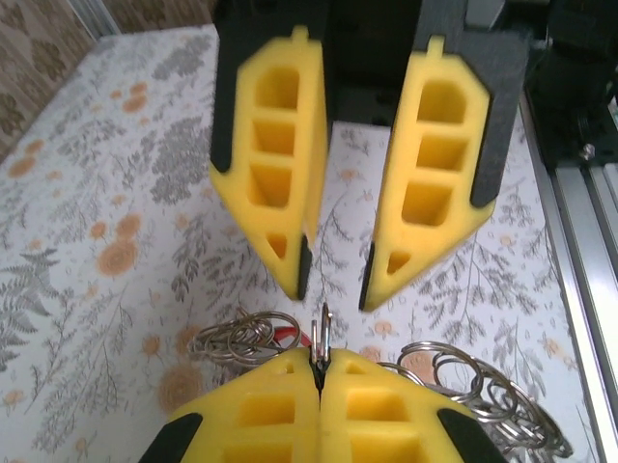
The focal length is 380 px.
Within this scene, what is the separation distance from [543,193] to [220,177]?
0.364m

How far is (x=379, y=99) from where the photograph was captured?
13.7 centimetres

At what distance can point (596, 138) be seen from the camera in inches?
14.73

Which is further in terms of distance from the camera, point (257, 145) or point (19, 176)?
point (19, 176)

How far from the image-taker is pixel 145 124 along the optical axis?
0.536 m

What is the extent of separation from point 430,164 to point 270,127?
1.63 inches

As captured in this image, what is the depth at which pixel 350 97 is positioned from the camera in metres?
0.137

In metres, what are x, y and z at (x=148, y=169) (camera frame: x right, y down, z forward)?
(-0.211, -0.081, 0.482)

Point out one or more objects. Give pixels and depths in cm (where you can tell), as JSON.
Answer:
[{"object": "keyring", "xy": [322, 333]}, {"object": "red key", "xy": [287, 333]}, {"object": "table", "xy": [116, 193], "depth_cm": 46.7}]

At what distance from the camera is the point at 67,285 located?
1.310ft

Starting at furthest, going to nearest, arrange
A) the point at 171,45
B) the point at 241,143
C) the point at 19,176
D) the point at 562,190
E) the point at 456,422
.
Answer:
the point at 171,45 > the point at 19,176 > the point at 562,190 > the point at 241,143 > the point at 456,422

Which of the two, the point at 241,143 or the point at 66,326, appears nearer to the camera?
the point at 241,143

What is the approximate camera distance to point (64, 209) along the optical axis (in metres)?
0.467

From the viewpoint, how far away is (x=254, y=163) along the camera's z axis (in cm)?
9.3

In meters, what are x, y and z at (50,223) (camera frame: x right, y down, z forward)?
(-0.321, -0.011, 0.458)

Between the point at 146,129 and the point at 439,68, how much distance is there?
0.527 metres

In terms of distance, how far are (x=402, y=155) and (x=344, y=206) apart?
0.305 m

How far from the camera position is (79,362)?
0.347m
